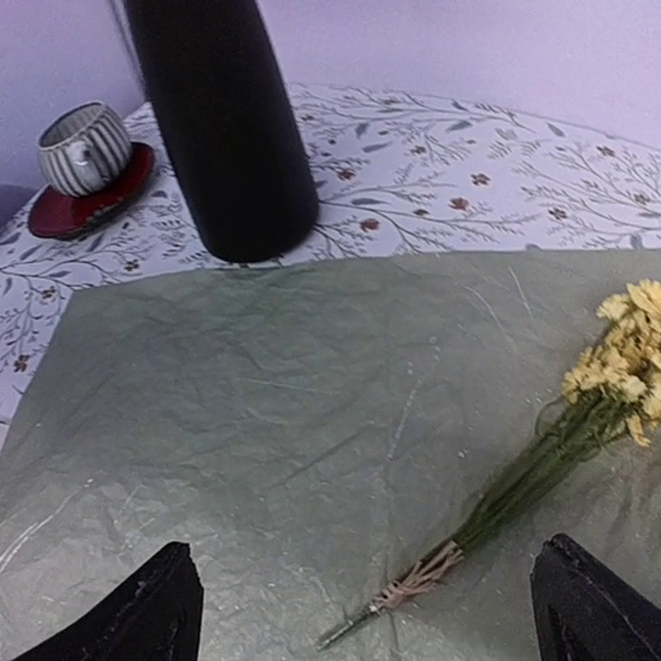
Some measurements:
(1) Dragging the black vase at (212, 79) to the right in the image: toward the centre or away from the centre?
Solution: toward the centre
(2) When swapping the black vase and the striped cup, which object travels toward the right of the frame: the black vase or the striped cup?
Solution: the striped cup
(3) If a depth cutoff kept only the closer of the striped cup and the black vase, would the striped cup be kept?
Solution: no
(4) If a cord tied at the lens exactly reached the black vase, would it be too short for the striped cup?
Solution: yes
(5) Drag the striped cup horizontally toward the nearest side edge of the frame. Which of its sides is at the front, left or right?
Solution: left
